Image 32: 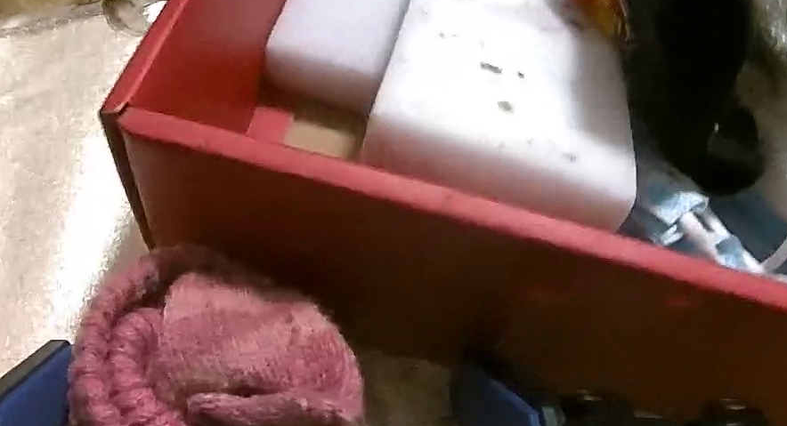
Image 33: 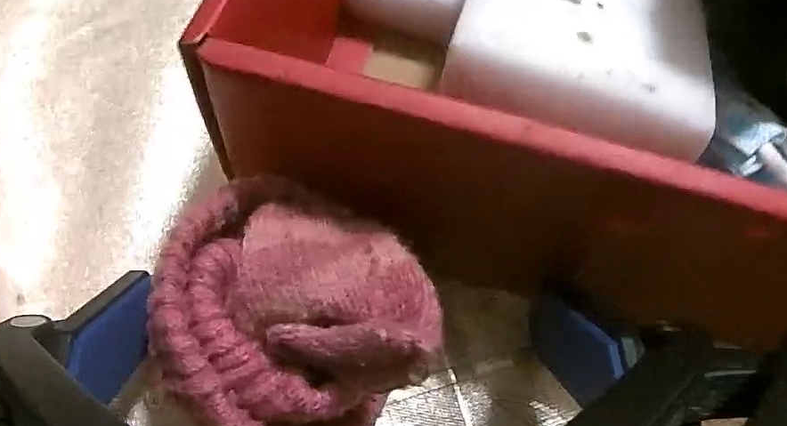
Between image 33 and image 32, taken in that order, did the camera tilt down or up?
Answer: up
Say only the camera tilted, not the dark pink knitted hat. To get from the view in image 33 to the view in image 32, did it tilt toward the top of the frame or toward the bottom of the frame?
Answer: toward the top of the frame
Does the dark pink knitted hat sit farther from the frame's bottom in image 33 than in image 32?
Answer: yes
